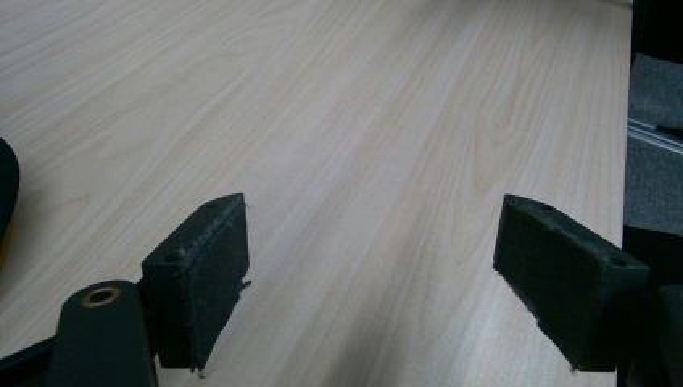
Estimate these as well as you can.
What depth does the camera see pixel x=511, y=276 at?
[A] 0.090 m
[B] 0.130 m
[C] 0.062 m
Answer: A
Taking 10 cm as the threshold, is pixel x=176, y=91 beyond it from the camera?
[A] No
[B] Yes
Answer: B
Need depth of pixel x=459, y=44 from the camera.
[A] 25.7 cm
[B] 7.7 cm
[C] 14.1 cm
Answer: A
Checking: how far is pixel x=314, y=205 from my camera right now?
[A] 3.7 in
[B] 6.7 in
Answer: B
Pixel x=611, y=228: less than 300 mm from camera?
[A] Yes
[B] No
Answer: A
